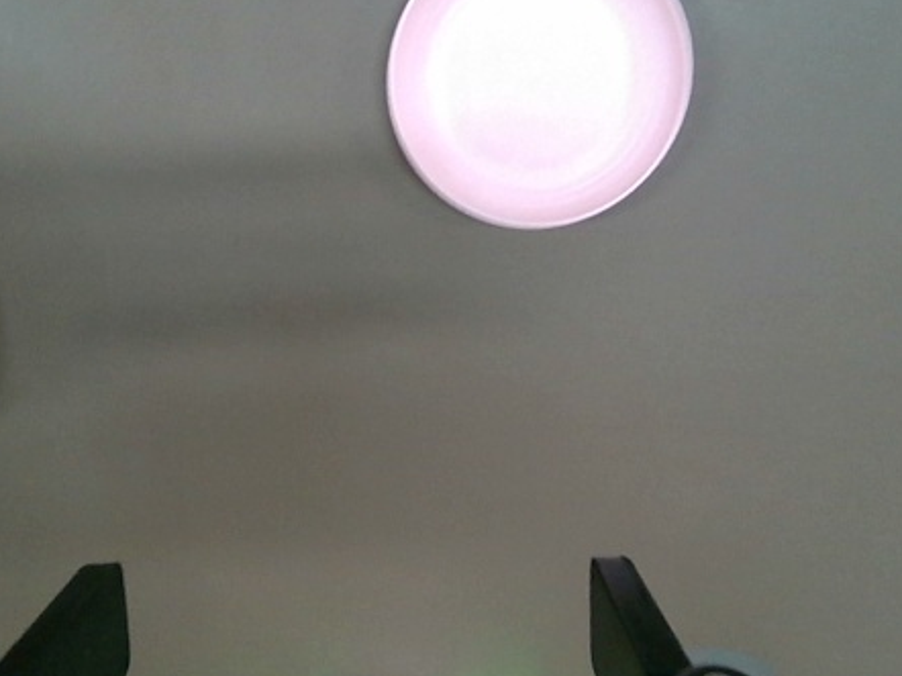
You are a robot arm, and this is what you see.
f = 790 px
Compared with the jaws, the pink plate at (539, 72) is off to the right.
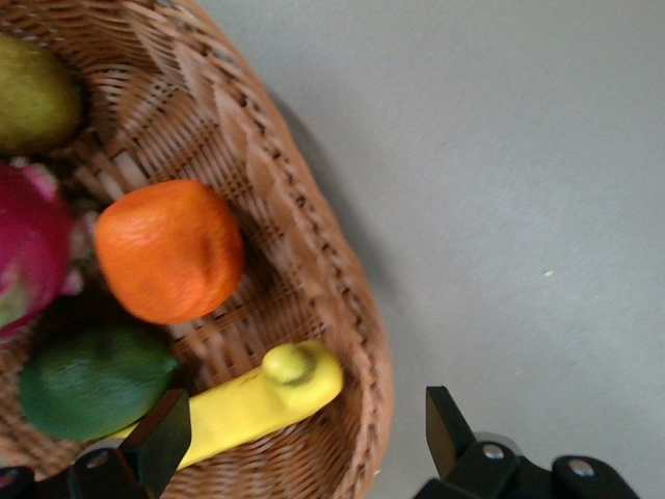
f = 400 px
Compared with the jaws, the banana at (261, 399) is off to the left.
